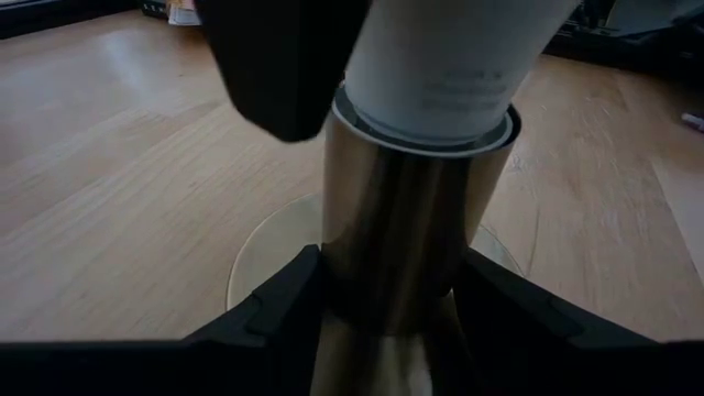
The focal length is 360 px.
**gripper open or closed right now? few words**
Closed around the metal cylinder

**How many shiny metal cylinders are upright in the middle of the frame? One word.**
One

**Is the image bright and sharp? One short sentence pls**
No, it's rather dim and a bit soft, with the lower foreground in heavy shadow.

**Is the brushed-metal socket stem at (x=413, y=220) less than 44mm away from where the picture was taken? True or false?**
false

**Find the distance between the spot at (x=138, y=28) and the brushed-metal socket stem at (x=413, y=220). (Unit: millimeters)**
approximately 372mm

